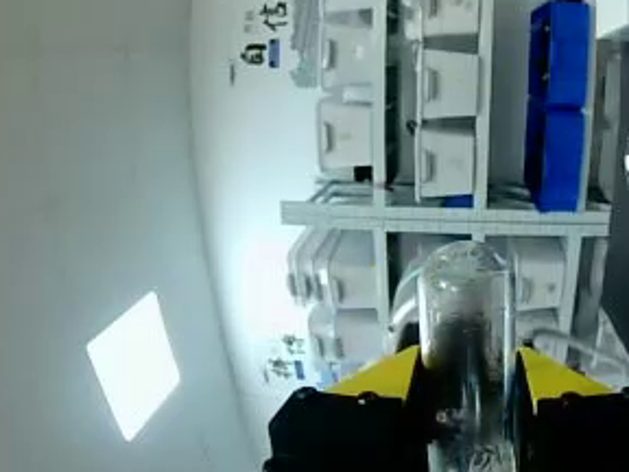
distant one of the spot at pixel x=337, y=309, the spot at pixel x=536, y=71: The spot at pixel x=337, y=309
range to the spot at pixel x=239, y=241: 2.9 m
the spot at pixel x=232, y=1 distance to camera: 2.4 m
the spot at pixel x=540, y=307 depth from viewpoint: 1.9 m
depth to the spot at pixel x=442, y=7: 1.5 m
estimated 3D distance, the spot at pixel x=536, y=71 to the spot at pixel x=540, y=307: 1.1 m
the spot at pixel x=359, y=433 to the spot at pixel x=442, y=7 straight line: 1.7 m
